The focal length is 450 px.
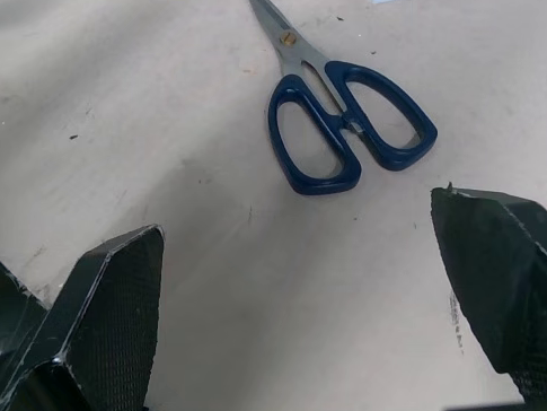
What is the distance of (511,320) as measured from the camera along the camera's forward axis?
0.07 meters

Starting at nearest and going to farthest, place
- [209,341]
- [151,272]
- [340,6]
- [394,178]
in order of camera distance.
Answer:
1. [151,272]
2. [209,341]
3. [394,178]
4. [340,6]

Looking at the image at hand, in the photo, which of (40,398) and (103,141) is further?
(103,141)

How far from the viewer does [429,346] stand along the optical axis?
7.32 inches

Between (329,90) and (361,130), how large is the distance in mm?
34

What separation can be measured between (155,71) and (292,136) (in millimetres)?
91

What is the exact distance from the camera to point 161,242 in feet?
0.33

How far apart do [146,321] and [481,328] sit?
63 mm

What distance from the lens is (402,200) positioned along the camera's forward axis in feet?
0.72

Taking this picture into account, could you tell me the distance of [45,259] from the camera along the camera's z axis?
194mm

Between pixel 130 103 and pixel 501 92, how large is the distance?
0.21 m

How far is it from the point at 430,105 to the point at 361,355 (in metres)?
0.15

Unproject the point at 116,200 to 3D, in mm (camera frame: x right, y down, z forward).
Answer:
(-76, -3, 211)

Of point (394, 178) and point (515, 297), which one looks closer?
point (515, 297)

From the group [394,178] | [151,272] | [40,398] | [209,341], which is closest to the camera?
[40,398]

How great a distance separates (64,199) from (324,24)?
0.19 meters

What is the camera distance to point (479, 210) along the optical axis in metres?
0.08

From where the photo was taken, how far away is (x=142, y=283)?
0.09 meters

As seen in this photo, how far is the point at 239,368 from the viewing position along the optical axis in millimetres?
175

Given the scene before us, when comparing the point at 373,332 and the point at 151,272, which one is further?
the point at 373,332

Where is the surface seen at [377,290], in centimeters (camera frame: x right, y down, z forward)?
(4.5, 3.7, 19.7)

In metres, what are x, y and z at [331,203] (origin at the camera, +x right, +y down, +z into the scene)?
(0.027, -0.001, 0.217)

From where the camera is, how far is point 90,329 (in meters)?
0.06
